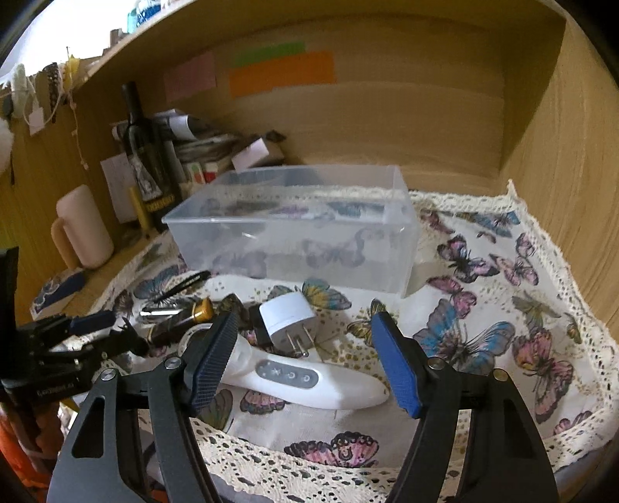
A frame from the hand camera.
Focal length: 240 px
[request] distance from camera to the spot at pixel (474,243)? [cm] Format: JSON
[reply] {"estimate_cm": 24.6}
[request] Point to the dark wine bottle. Format: JSON
[reply] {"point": [148, 163]}
[request] Do you see a white plug adapter anywhere? Format: JSON
[reply] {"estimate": true}
[request] Can you tell how far the butterfly cloth at (484,310) is from the camera? [cm] Format: JSON
[reply] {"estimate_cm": 17.2}
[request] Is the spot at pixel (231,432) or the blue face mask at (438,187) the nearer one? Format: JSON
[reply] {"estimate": null}
